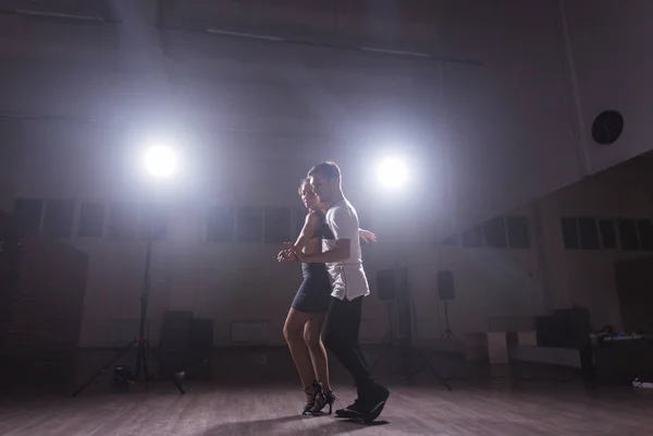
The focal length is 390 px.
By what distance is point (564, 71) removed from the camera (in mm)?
3637

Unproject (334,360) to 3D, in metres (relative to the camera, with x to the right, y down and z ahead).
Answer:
(0.12, 2.06, 5.63)

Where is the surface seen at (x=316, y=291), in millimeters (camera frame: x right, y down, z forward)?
(-56, 397, 2102)

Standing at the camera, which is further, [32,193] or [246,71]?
[32,193]

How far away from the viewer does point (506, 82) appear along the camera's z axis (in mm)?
4539

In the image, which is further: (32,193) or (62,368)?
(32,193)

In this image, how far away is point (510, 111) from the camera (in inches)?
176

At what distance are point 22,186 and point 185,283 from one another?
354 cm

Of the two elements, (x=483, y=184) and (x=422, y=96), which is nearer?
(x=483, y=184)

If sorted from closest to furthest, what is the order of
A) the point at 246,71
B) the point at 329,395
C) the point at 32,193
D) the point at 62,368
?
the point at 329,395 < the point at 62,368 < the point at 246,71 < the point at 32,193

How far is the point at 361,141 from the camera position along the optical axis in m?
7.42

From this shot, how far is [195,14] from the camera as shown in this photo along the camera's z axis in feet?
15.1

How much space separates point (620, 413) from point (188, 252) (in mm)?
7102

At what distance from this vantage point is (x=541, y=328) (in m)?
5.98

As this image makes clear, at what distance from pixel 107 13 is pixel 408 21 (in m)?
3.55

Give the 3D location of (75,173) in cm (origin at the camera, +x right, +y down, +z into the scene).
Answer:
(-494, -87, 765)

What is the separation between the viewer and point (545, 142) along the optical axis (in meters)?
3.90

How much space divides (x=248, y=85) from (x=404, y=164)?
2601mm

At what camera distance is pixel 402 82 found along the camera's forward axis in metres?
5.83

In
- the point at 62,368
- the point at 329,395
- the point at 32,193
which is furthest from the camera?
the point at 32,193

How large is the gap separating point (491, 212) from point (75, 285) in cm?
668

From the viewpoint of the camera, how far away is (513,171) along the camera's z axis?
14.6 ft

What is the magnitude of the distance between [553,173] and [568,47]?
1.16 meters
